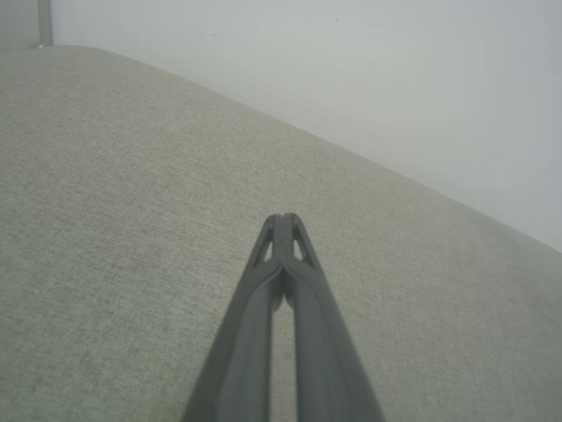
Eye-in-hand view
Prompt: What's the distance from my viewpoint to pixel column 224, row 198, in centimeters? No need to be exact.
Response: Estimated at 27 cm.

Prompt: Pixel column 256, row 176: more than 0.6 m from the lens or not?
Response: No.

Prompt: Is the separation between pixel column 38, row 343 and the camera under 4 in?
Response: No.

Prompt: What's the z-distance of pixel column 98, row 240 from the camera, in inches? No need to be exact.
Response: It's roughly 8 in from the lens.

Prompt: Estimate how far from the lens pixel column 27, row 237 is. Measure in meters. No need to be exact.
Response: 0.18 m or so.

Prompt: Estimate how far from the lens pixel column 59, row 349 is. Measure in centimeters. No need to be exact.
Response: 16 cm from the camera.

